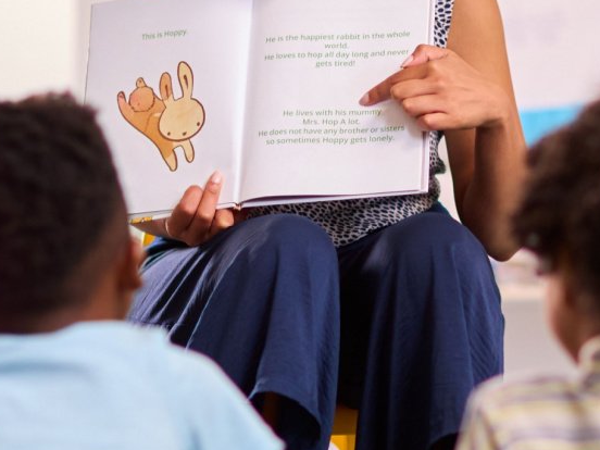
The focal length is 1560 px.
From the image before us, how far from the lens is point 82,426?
105cm

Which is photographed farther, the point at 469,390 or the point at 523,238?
the point at 469,390

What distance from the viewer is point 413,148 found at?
1515mm

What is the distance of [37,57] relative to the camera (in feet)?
11.5

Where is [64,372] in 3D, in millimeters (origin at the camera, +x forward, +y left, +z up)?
(1059, 158, -99)

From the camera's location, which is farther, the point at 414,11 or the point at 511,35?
the point at 511,35

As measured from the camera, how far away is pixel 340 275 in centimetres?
157

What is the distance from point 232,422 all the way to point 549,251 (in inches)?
10.0

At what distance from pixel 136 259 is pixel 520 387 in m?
0.30

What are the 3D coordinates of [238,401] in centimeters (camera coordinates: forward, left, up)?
(111, 4, -12)

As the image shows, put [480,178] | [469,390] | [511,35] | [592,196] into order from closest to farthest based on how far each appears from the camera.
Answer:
[592,196] → [469,390] → [480,178] → [511,35]

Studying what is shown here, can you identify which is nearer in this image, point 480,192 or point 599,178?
point 599,178

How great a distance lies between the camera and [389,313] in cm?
148

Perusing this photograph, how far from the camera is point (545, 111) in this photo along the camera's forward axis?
3083 millimetres

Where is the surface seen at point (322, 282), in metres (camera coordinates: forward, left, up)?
(1.45, -0.02, -0.05)

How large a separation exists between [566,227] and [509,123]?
0.52 m

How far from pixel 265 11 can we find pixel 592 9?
5.11 feet

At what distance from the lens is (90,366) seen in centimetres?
106

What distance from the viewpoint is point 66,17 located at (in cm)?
343

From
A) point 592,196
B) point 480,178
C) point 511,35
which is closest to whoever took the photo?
point 592,196

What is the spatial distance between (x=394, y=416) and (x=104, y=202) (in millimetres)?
436

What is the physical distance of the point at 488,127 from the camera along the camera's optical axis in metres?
1.59

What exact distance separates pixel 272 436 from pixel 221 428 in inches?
1.5
